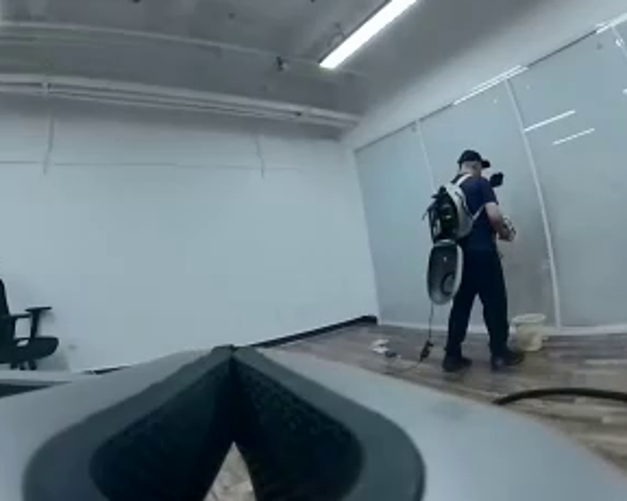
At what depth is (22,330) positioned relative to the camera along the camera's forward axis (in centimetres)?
226.0

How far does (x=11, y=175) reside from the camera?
2238 millimetres

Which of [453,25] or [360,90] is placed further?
[360,90]

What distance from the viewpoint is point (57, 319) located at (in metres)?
2.459

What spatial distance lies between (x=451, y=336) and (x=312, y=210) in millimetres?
2307

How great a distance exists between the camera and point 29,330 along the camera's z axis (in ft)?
7.512

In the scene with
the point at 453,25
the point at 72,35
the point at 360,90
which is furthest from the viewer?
the point at 360,90

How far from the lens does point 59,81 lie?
6.773 ft

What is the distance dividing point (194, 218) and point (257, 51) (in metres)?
1.872

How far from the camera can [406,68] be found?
11.905 ft

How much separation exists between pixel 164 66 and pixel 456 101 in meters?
3.252

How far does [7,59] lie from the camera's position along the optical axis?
6.712ft

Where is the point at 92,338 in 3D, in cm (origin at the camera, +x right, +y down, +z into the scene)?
(-201.6, 91.1, 264.3)

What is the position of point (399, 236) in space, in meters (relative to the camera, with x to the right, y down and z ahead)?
(1.069, -0.162, 4.166)

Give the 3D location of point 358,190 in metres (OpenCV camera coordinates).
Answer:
(0.647, -0.834, 4.688)

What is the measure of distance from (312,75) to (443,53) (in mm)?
1741

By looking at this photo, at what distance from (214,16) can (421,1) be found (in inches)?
93.27

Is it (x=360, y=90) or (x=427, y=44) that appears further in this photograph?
(x=360, y=90)

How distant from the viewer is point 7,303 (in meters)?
2.180

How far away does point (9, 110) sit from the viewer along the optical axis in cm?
220.5

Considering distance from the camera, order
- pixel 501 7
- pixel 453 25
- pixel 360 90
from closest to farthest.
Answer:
pixel 501 7
pixel 453 25
pixel 360 90

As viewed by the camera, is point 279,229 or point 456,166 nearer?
point 456,166

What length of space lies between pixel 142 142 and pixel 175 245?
1.185 metres
